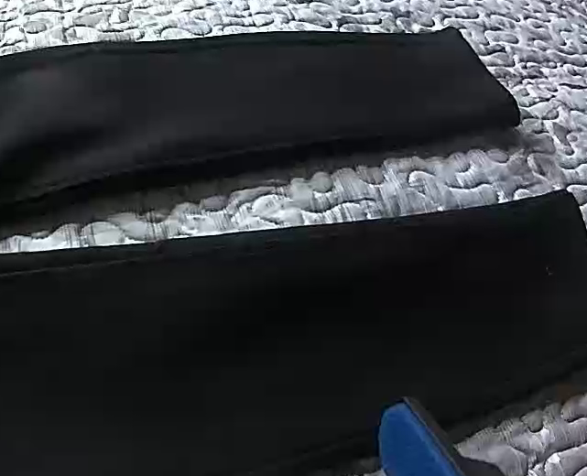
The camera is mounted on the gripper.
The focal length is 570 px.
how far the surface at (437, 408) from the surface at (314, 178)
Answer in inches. 6.0in
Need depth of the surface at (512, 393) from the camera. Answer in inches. 11.4in
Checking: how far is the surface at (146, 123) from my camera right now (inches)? 13.4in
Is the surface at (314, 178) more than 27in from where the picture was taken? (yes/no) No
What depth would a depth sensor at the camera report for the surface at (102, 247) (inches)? 11.4in
